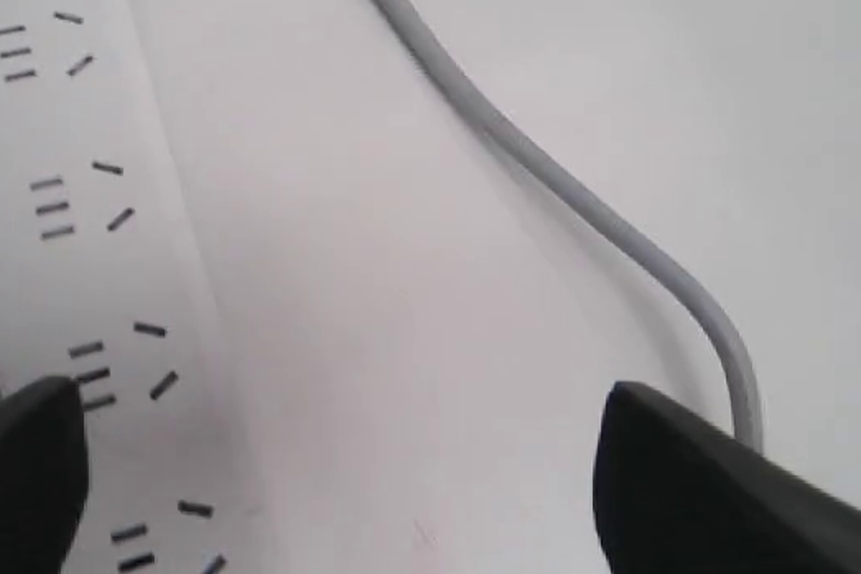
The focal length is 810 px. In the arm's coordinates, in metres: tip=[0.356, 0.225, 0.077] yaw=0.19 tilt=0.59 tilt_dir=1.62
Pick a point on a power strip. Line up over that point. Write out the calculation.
Power strip: pixel (32, 254)
Going straight down, the gripper lands at: (297, 464)
Error right in the picture ≈ -0.066 m
Error up in the picture ≈ 0.048 m
Picture right, in the arm's axes = (cos(yaw), sin(yaw)) = (cos(0.19), sin(0.19)) = (0.982, 0.189)
Picture up, in the arm's axes = (-sin(yaw), cos(yaw)) = (-0.189, 0.982)
Move = error right × picture right + error up × picture up = -0.066 × (0.982, 0.189) + 0.048 × (-0.189, 0.982) = (-0.074, 0.035) m
Target = tip + move = (0.356, 0.225) + (-0.074, 0.035) = (0.282, 0.260) m
Length of the move = √((-0.074)² + 0.035²) = 0.082 m
Lined up to begin with (within 0.02 m)? 0.082 ≥ 0.02, so no
